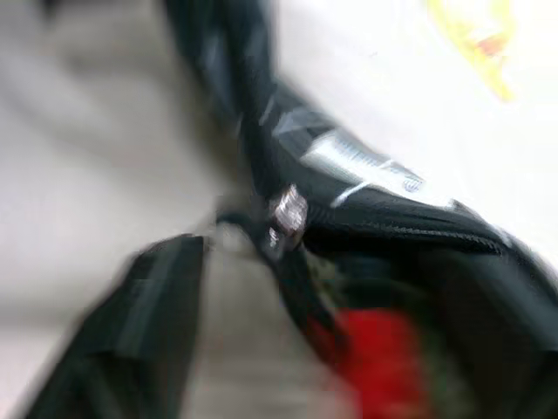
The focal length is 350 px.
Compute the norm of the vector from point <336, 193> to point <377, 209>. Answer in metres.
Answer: Just about 0.013 metres.
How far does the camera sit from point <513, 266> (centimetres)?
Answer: Estimated at 6.9 centimetres.
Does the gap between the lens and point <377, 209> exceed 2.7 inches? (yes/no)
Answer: yes
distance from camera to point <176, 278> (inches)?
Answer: I'd say 2.9 inches.
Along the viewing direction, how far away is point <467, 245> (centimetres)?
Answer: Its depth is about 7.6 centimetres.
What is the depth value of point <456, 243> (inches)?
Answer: Looks like 3.0 inches.
